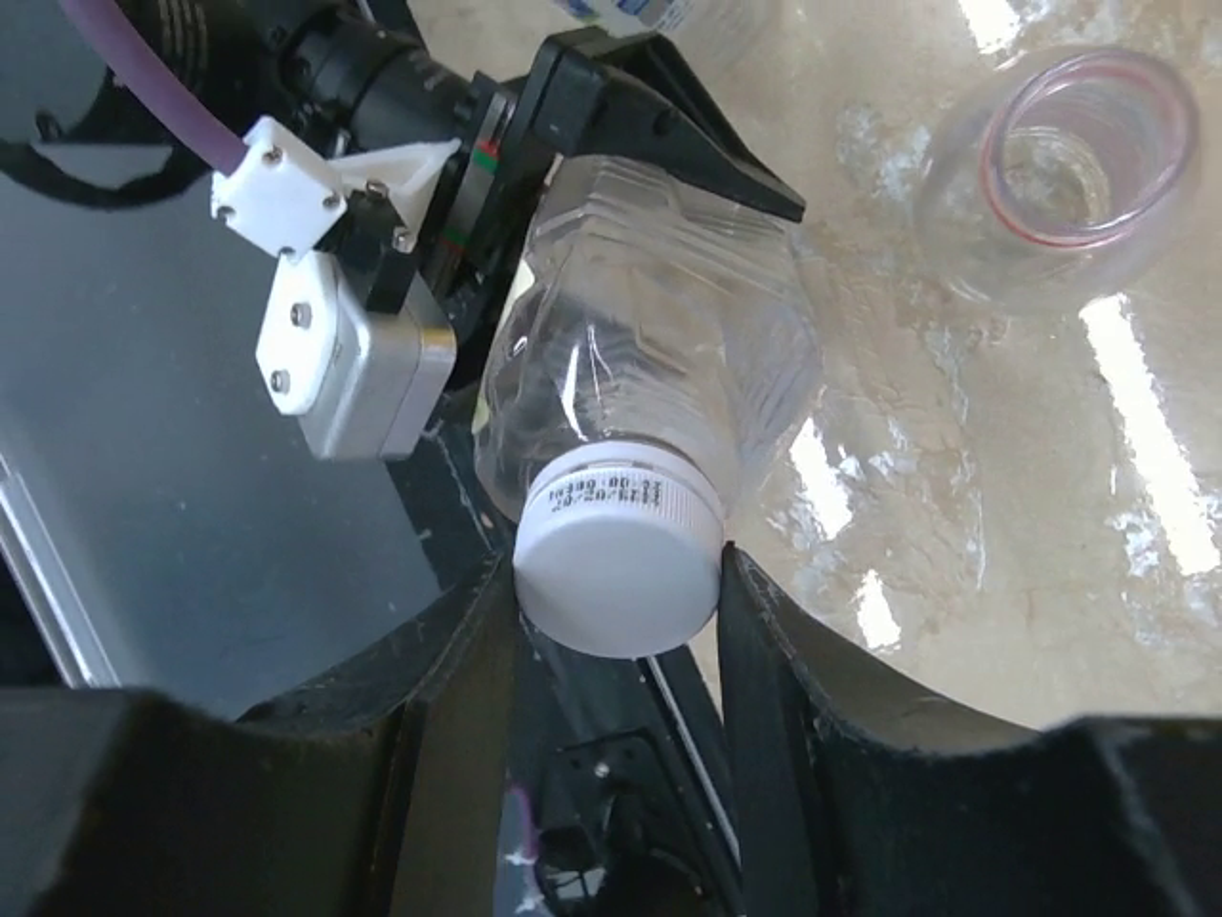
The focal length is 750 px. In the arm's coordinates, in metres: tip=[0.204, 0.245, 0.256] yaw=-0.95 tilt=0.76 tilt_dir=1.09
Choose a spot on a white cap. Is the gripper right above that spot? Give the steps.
White cap: at (621, 533)
Going straight down, the gripper lands at: (618, 560)
Error right in the image ≈ 0.006 m
Error up in the image ≈ 0.010 m
Image right, in the arm's axes = (cos(yaw), sin(yaw)) = (cos(-0.95), sin(-0.95)) = (0.582, -0.813)
Image up, in the arm's axes = (-sin(yaw), cos(yaw)) = (0.813, 0.582)
Move = error right · image right + error up · image up = 0.006 · (0.582, -0.813) + 0.010 · (0.813, 0.582) = (0.012, 0.001) m
Goal = tip + move = (0.204, 0.245) + (0.012, 0.001) = (0.216, 0.246) m
Distance to move = √(0.012² + 0.001²) = 0.012 m
Lined up (within 0.02 m)? 0.012 < 0.02, so yes
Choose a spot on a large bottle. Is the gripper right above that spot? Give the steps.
Large bottle: at (652, 377)
Going straight down, the gripper lands at: (618, 560)
Error right in the image ≈ -0.002 m
Error up in the image ≈ 0.035 m
Image right, in the arm's axes = (cos(yaw), sin(yaw)) = (cos(-0.95), sin(-0.95)) = (0.582, -0.813)
Image up, in the arm's axes = (-sin(yaw), cos(yaw)) = (0.813, 0.582)
Move = error right · image right + error up · image up = -0.002 · (0.582, -0.813) + 0.035 · (0.813, 0.582) = (0.027, 0.022) m
Goal = tip + move = (0.204, 0.245) + (0.027, 0.022) = (0.231, 0.267) m
Distance to move = √(0.027² + 0.022²) = 0.035 m
Lined up (within 0.02 m)? 0.035 ≥ 0.02, so no
